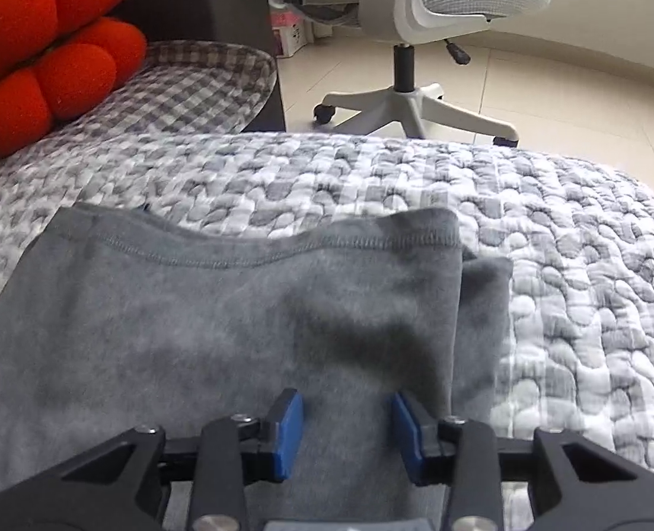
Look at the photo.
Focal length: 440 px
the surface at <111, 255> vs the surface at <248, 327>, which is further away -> The surface at <111, 255>
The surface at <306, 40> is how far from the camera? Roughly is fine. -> 1973 mm
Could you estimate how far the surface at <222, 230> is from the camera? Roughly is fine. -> 275 mm
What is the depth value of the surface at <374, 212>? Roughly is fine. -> 271 mm
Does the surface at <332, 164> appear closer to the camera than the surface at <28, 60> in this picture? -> Yes
